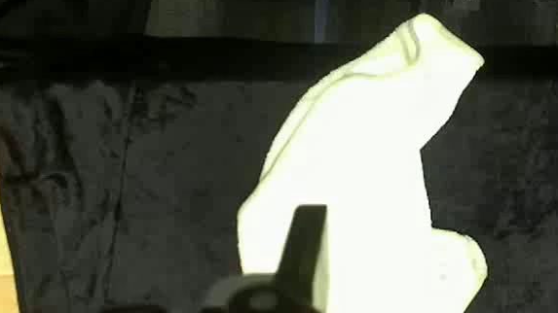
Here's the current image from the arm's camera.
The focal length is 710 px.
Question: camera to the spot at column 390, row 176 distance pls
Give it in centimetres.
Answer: Close to 51.7 centimetres.

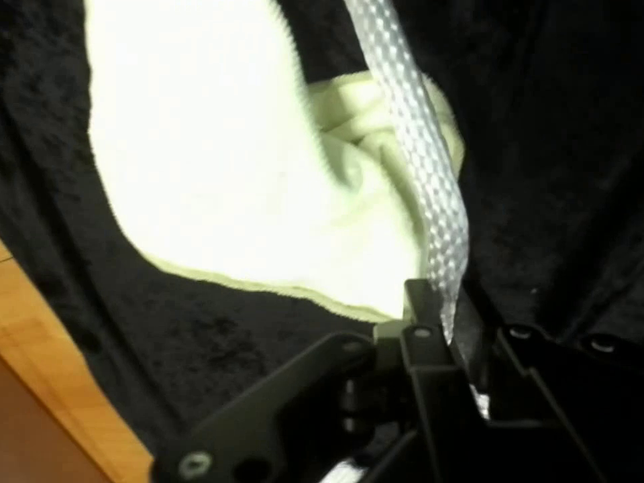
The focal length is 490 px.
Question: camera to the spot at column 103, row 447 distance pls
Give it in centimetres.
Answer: Close to 49.9 centimetres.

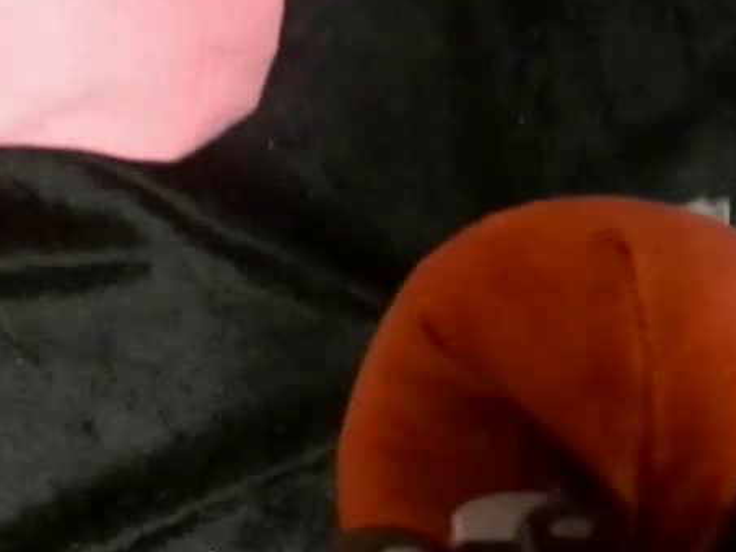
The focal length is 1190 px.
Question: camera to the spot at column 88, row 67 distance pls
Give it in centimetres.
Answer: Close to 27.0 centimetres.

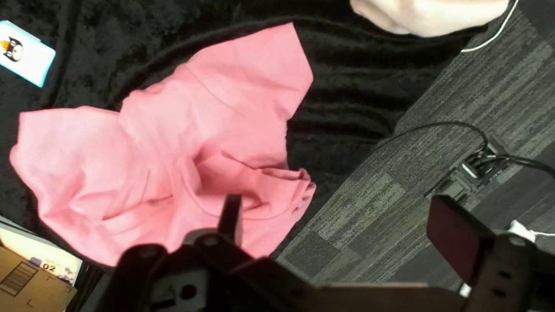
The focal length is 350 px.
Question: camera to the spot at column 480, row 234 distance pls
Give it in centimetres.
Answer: Close to 12.6 centimetres.

